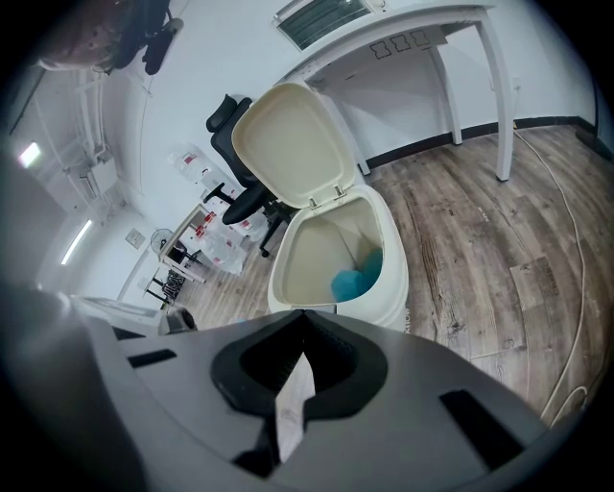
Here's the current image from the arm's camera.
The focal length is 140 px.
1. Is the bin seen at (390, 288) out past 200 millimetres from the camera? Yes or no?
No
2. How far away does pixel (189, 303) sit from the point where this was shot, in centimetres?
174.5
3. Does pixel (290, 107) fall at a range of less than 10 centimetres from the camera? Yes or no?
No
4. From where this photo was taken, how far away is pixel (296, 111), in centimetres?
20.4
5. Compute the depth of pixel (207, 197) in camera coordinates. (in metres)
0.874
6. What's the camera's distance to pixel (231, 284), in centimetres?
123.3
